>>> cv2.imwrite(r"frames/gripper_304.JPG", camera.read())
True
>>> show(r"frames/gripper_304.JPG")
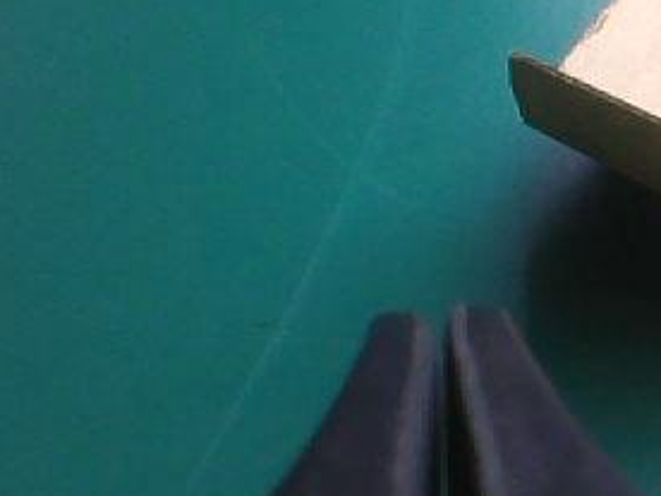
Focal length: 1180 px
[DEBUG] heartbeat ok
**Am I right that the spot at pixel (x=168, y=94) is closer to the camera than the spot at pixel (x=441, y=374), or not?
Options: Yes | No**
No

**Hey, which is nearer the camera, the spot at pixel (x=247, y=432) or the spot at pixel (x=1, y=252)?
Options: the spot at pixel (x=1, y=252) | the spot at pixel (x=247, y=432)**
the spot at pixel (x=247, y=432)

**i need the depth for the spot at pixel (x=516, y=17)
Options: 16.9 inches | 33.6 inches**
16.9 inches

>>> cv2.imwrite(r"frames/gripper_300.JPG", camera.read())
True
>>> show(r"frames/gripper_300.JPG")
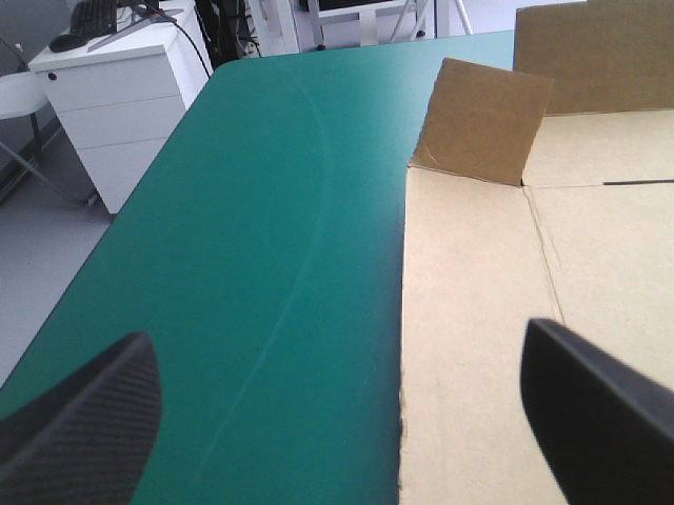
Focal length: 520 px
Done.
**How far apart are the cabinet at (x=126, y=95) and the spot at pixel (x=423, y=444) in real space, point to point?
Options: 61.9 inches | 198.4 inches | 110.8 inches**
61.9 inches

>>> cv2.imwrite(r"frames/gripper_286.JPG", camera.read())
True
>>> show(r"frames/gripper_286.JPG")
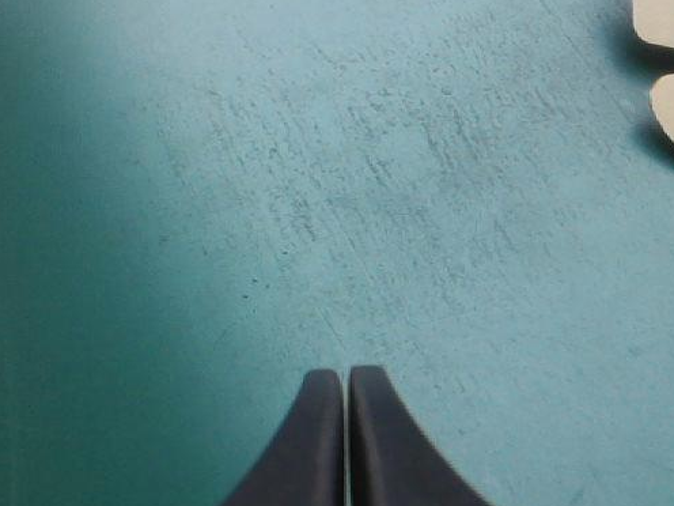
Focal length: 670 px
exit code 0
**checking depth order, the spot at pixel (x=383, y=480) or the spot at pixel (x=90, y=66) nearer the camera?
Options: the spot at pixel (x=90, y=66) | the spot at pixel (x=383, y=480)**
the spot at pixel (x=383, y=480)

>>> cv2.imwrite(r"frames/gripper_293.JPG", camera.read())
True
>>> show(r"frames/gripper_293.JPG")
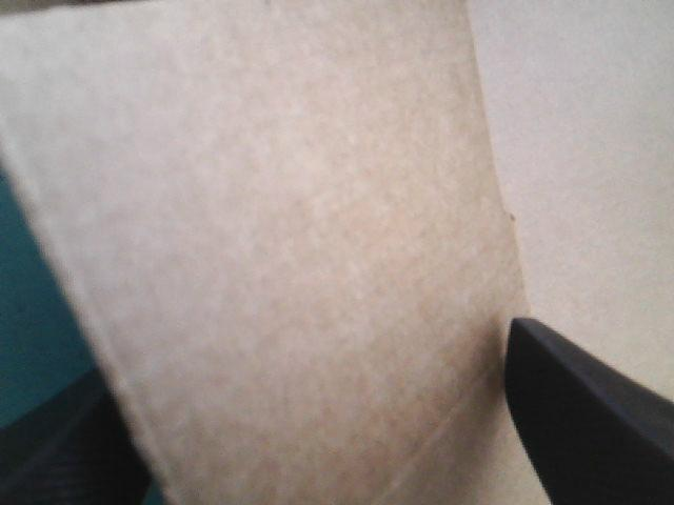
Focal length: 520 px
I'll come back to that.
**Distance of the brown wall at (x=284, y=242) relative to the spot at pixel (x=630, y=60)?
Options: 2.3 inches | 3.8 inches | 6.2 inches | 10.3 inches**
6.2 inches

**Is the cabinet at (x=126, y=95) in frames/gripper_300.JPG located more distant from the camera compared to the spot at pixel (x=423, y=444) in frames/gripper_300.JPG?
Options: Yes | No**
Yes

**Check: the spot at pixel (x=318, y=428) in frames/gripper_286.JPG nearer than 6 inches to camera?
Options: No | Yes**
Yes

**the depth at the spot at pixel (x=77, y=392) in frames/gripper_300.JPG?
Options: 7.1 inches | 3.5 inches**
3.5 inches

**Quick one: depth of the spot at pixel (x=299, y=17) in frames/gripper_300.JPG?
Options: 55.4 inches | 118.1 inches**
118.1 inches

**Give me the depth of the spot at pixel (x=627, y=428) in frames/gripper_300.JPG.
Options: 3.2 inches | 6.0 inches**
3.2 inches

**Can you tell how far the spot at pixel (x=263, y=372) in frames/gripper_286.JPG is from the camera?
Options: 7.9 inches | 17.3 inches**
17.3 inches

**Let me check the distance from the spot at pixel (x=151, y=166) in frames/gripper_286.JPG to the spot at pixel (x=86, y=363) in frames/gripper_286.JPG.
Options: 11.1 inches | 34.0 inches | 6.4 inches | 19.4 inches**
6.4 inches

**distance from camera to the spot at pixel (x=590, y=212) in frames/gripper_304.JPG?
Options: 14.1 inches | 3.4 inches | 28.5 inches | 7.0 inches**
14.1 inches

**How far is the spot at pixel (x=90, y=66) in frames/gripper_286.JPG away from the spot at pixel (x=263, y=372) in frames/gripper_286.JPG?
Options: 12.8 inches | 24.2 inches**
12.8 inches

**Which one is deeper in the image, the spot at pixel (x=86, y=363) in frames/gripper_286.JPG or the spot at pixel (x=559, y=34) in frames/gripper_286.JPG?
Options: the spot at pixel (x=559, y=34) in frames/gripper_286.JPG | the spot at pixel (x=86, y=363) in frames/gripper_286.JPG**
the spot at pixel (x=559, y=34) in frames/gripper_286.JPG

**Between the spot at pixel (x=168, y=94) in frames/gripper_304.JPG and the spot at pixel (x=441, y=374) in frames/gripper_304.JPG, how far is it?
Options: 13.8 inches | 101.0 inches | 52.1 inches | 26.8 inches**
13.8 inches

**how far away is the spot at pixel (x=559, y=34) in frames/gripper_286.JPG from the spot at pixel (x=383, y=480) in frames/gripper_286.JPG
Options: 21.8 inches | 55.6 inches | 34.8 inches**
21.8 inches

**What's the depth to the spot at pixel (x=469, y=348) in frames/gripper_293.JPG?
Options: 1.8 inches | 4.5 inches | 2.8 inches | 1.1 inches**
4.5 inches

